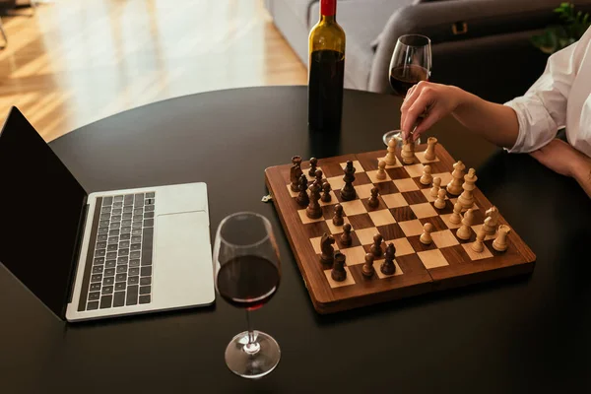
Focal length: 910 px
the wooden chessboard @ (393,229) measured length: 0.4 m
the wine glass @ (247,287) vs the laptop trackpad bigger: the wine glass
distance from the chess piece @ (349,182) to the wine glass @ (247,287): 0.4 m
